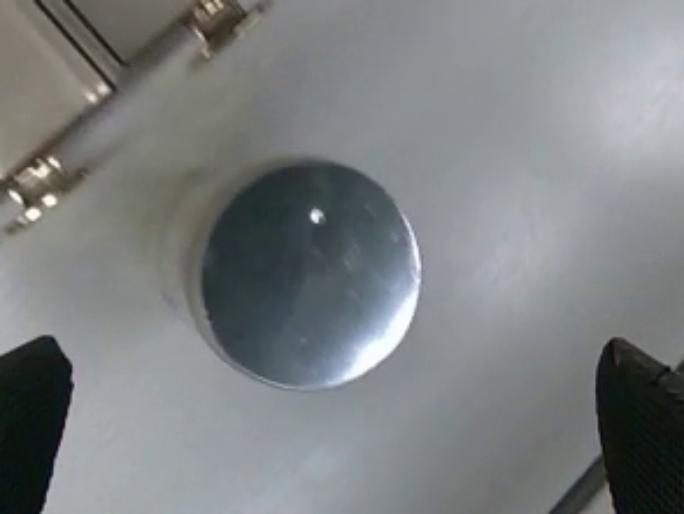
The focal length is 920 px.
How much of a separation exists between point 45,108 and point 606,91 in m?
0.242

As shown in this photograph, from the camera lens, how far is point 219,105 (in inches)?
14.29

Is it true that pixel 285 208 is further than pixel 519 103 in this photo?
No

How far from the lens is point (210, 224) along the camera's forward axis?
218 mm

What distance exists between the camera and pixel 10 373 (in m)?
0.131

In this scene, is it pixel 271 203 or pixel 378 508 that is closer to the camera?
pixel 271 203

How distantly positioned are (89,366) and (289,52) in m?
0.147

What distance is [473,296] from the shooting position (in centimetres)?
39.9

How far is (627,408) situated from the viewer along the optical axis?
127 mm

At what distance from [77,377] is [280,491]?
3.73 inches

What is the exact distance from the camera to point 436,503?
40.0cm

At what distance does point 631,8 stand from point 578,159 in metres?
0.075

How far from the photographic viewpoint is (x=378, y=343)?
22.8cm

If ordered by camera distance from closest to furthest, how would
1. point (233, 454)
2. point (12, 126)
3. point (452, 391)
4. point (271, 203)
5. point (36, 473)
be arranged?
point (36, 473), point (271, 203), point (12, 126), point (233, 454), point (452, 391)

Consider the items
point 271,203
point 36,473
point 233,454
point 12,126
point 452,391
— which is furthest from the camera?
point 452,391

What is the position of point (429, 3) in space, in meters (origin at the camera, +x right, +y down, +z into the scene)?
(0.037, -0.107, 0.385)

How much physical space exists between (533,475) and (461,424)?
4.4 cm

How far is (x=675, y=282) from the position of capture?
1.405 feet

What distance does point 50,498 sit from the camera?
0.353 m

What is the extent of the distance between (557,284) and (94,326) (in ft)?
0.659

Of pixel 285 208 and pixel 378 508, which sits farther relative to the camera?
pixel 378 508

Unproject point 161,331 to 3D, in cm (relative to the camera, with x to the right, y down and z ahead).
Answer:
(-7.1, 2.9, 36.2)

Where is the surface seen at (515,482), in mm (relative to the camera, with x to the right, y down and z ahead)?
(78, 101, 410)
